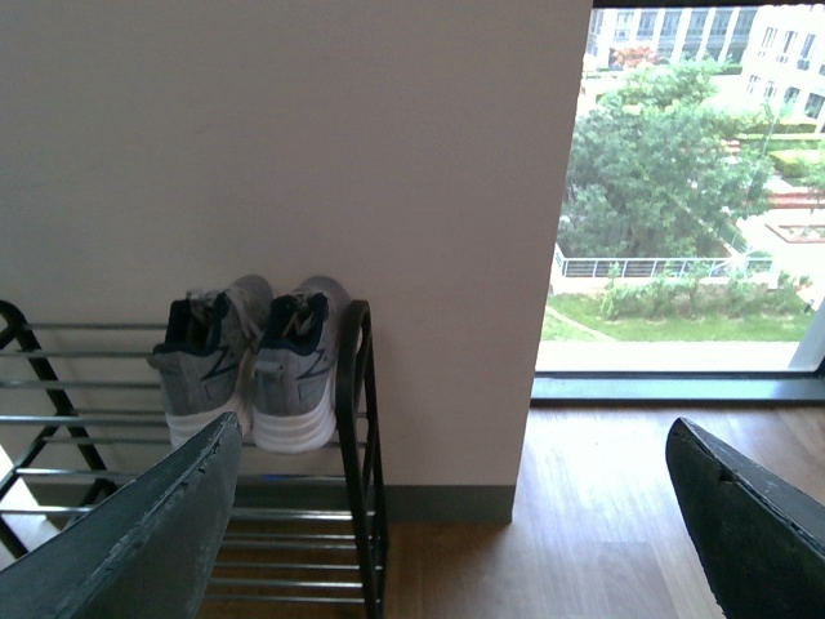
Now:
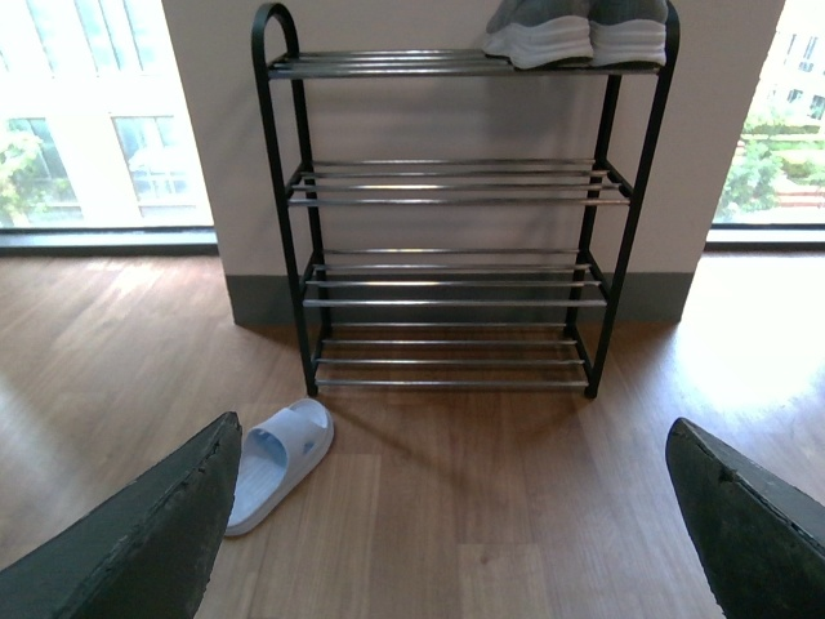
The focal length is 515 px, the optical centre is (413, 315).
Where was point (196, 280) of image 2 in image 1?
hidden
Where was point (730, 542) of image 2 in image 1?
on the gripper
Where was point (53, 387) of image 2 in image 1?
hidden
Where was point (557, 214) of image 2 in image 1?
hidden
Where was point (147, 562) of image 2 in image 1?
on the gripper
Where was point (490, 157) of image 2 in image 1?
hidden
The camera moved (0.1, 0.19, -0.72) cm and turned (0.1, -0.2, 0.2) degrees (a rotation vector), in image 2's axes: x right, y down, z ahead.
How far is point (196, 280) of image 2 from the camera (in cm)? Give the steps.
Same point in image 1: hidden, so can't triangulate
Depth by eye ≈ 123.5 cm
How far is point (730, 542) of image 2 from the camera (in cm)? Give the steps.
Same point in image 1: it moves with the camera, so can't triangulate
Depth by eye ≈ 8.2 cm
